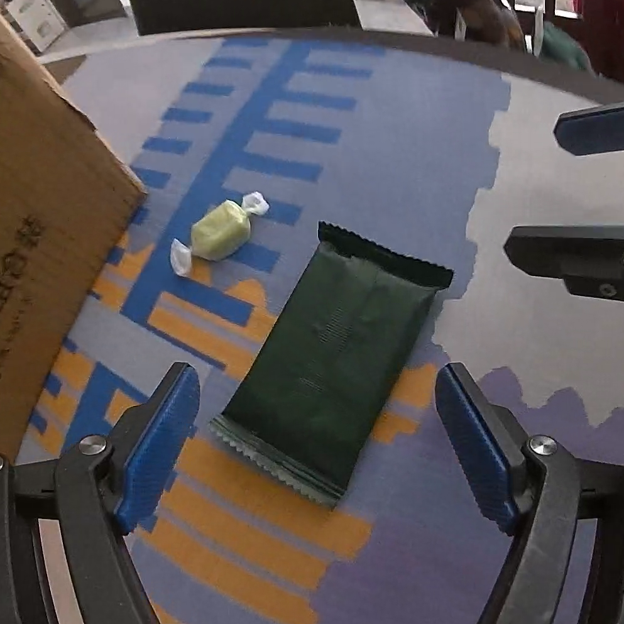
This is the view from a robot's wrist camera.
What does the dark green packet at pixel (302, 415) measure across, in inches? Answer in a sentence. The real-world width of the dark green packet at pixel (302, 415) is close to 2 in.
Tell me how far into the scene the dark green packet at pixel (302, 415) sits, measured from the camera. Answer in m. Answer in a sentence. The camera sees the dark green packet at pixel (302, 415) at a depth of 0.12 m.
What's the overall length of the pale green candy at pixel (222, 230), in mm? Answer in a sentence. Lengthwise, the pale green candy at pixel (222, 230) comes in at around 29 mm.
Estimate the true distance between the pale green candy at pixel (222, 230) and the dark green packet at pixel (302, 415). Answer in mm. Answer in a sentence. A straight line from the pale green candy at pixel (222, 230) to the dark green packet at pixel (302, 415) would be 81 mm long.
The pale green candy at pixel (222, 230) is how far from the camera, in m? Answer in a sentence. In camera coordinates, the pale green candy at pixel (222, 230) has a depth of 0.16 m.
